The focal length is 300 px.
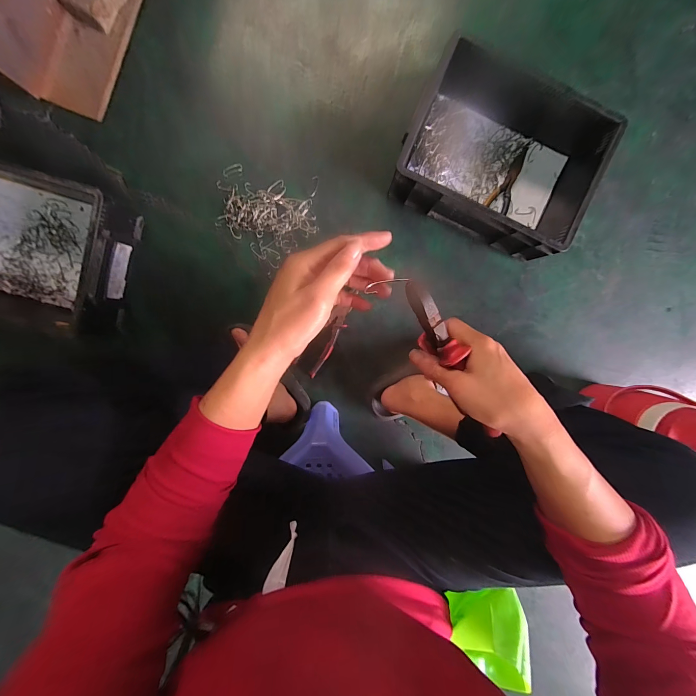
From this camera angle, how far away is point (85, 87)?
565 millimetres

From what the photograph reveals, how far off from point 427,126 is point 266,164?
32.8cm

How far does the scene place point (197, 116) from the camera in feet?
1.972

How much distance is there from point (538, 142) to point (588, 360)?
47.4cm

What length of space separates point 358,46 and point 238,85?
0.250 metres

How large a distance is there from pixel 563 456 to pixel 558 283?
57.4 cm

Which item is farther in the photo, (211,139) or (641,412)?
(211,139)

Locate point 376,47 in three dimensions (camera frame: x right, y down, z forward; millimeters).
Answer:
(56, -598, 593)

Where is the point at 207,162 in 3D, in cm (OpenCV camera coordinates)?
(-28.4, -37.5, 60.4)

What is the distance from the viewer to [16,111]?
582 millimetres

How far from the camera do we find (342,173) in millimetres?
609

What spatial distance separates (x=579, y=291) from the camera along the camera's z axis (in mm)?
655

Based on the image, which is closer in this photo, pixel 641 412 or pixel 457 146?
pixel 641 412

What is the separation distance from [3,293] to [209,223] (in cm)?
41.3

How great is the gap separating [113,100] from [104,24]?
0.113 meters

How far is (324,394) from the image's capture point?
64.7 centimetres

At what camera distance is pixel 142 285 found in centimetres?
59.1

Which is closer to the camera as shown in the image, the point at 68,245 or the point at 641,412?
the point at 641,412

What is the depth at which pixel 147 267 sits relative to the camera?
0.593 m

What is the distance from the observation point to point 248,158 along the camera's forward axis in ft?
1.980

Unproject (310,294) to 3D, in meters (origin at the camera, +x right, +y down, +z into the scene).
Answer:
(-0.027, -0.039, 0.216)
